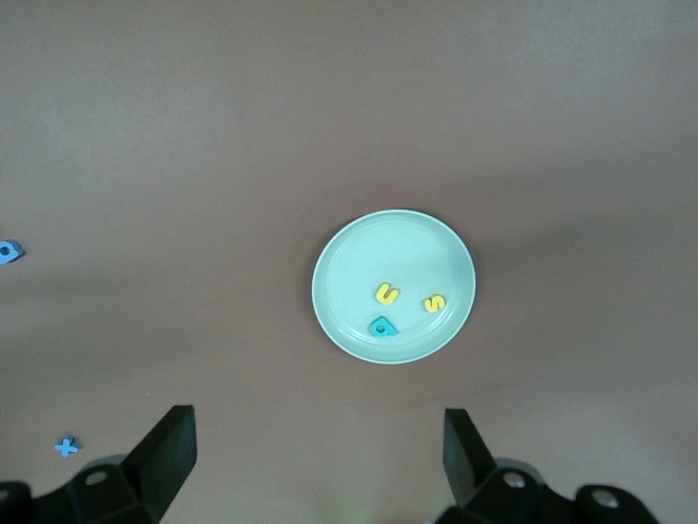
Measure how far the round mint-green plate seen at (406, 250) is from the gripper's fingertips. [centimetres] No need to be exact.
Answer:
The fingertips are 37 cm from the round mint-green plate seen at (406, 250).
